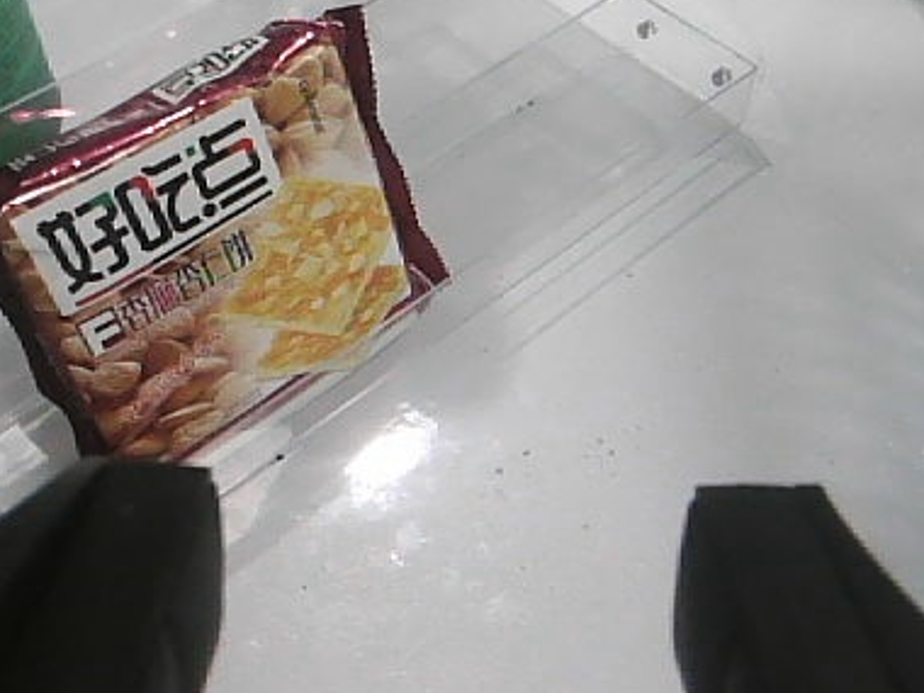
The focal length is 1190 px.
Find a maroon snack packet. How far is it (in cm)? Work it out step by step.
Pixel: (207, 249)
Opposite edges: (25, 348), (390, 149)
Apparent size = √((390 − 25)² + (348 − 149)²) = 416 px
True size ≈ 13.7 cm
Distance from the camera = focal length × true size / apparent size = 1190 × 13.7 / 416 = 39.2 cm
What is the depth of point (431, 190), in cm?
51.1
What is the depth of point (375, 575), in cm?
39.7
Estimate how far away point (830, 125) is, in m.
0.533
